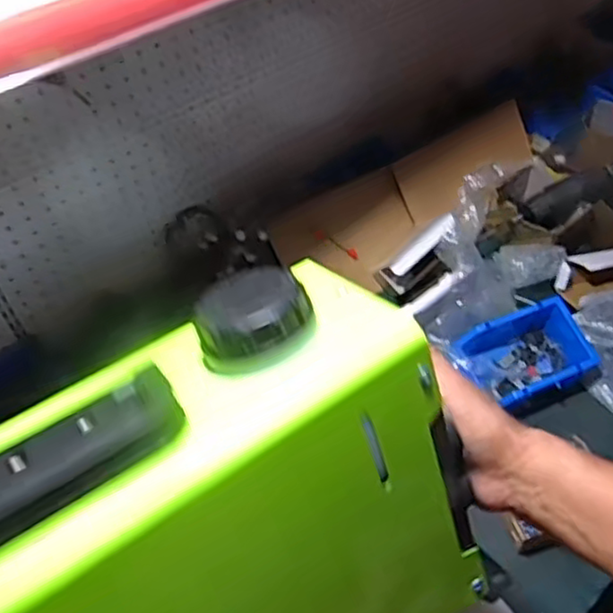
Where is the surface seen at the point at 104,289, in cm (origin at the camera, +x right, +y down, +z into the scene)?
(-28.3, -2.9, 100.8)

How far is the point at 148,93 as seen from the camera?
2.861 ft

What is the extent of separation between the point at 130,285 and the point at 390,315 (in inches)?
27.60

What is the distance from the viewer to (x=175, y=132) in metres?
0.933

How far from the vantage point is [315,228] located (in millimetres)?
1058

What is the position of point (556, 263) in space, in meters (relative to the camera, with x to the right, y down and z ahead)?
(0.393, -0.070, 1.018)

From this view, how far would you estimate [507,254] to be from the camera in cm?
107.3

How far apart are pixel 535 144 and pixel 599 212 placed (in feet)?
0.856

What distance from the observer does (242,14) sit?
890 mm

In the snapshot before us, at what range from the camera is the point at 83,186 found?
2.911ft

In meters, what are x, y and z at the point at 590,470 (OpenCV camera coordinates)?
(0.188, 0.106, 0.435)

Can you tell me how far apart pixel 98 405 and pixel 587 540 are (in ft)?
1.029

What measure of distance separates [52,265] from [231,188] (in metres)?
0.280

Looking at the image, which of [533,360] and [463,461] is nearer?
[463,461]

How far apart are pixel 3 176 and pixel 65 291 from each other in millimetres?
201

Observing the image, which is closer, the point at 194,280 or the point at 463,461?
the point at 463,461

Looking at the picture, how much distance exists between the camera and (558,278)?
3.335 ft

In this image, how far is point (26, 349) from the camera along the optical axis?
0.982 meters

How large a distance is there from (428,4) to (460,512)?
3.478 ft

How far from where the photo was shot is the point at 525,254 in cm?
105.4

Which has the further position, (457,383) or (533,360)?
(533,360)
